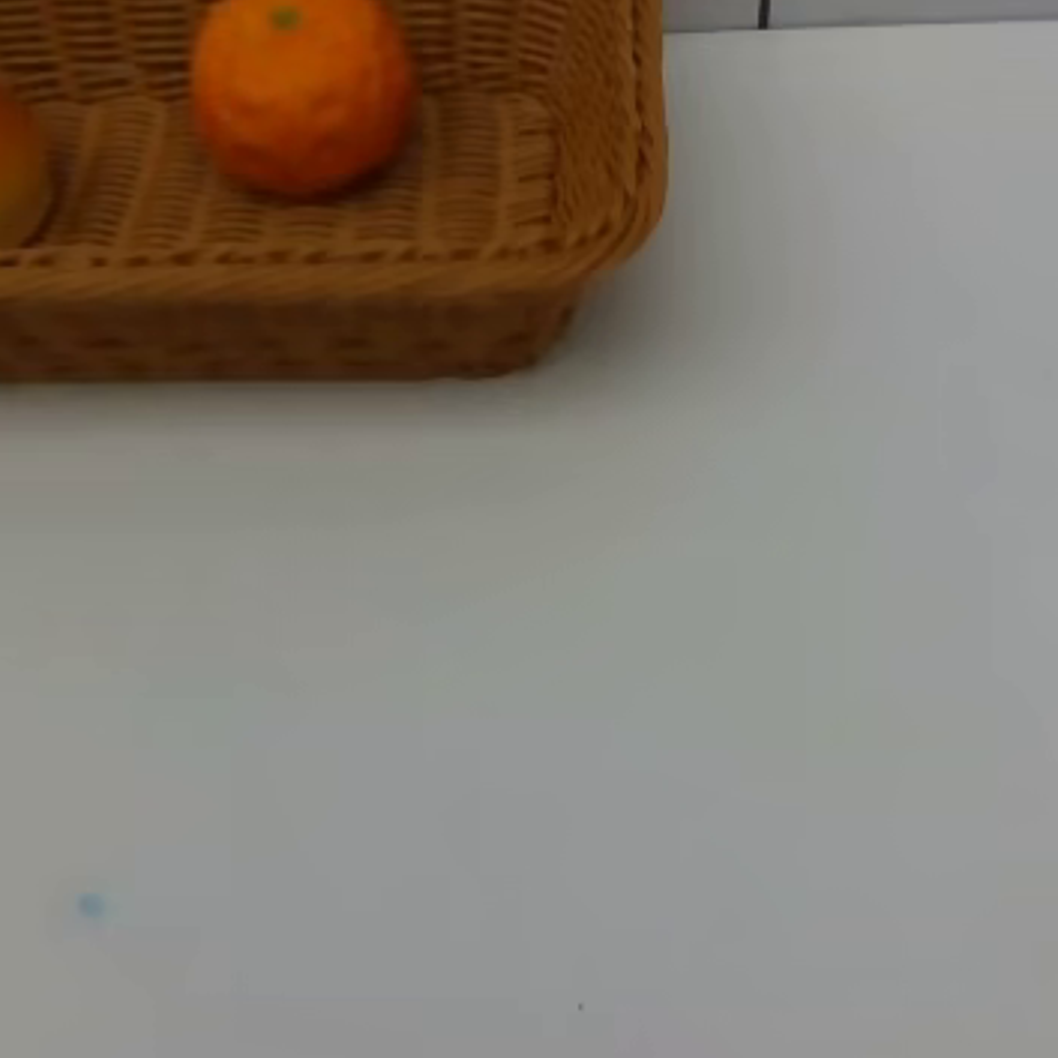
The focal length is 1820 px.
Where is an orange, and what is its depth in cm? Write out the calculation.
Pixel: (298, 76)
Endpoints: (193, 85), (412, 85)
Size in pixels = 412 - 193 = 219 px
Physical size ≈ 6.9 cm
Depth = focal length × physical size / size in pixels = 1820 × 6.9 / 219 = 57.3 cm
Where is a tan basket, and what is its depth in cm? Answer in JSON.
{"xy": [454, 268], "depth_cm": 48.9}
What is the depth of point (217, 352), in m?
0.537
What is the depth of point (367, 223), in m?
0.594
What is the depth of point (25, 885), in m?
0.443
